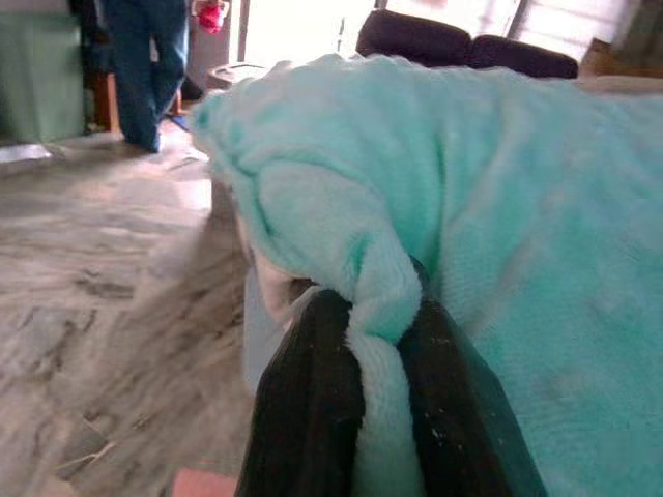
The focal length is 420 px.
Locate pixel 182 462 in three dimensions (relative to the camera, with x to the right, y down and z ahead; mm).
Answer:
(-321, 444, 878)

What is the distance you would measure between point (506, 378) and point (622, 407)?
2.4 centimetres

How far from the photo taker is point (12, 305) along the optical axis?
3.655ft

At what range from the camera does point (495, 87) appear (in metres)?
0.14

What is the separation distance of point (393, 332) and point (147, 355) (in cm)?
114.8

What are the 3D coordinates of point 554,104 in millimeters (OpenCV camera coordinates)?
(77, -52, 145)

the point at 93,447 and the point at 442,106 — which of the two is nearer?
the point at 442,106

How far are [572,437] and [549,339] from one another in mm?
19

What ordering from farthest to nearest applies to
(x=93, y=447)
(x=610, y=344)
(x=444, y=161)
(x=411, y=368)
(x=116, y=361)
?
(x=116, y=361) > (x=93, y=447) > (x=444, y=161) > (x=610, y=344) > (x=411, y=368)

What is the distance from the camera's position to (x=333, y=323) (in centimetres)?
6.7

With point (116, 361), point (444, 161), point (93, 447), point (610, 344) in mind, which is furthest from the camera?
point (116, 361)

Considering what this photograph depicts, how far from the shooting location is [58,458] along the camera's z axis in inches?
33.15

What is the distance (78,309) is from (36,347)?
147 mm

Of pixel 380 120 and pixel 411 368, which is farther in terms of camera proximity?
pixel 380 120

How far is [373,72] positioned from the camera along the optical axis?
0.13 metres

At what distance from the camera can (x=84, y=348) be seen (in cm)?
105.1

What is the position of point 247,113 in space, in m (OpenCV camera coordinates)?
(-0.028, -0.044, 0.131)

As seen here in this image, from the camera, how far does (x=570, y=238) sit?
0.351ft

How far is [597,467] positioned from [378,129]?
0.297ft

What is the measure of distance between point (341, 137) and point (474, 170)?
4.0 cm

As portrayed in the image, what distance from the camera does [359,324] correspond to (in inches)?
2.54

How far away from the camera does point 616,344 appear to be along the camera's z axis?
0.295ft

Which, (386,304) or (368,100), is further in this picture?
(368,100)
